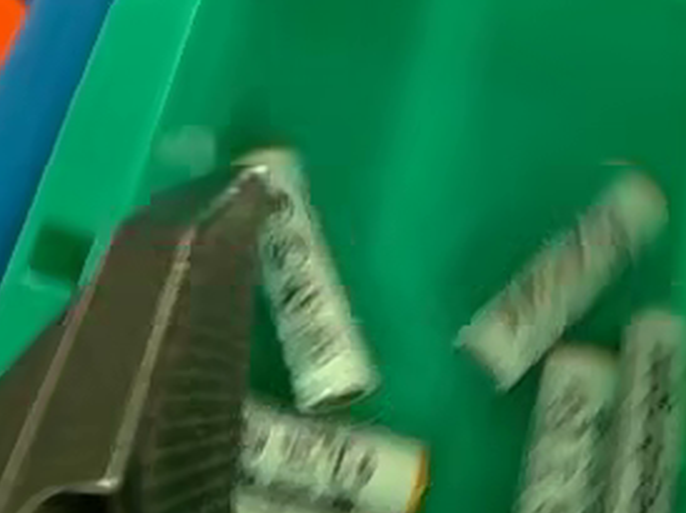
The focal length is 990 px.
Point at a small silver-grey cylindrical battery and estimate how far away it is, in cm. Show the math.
Position in the image: (509, 336)
Endpoints: (540, 250), (592, 301)
Size in pixels = √((592 − 540)² + (301 − 250)²) = 73 px
True size ≈ 1.4 cm
Distance = focal length × true size ÷ size in pixels = 990 × 1.4 ÷ 73 = 19.0 cm
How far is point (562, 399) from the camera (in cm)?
17.9
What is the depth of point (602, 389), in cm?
17.9
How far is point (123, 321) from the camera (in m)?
0.07
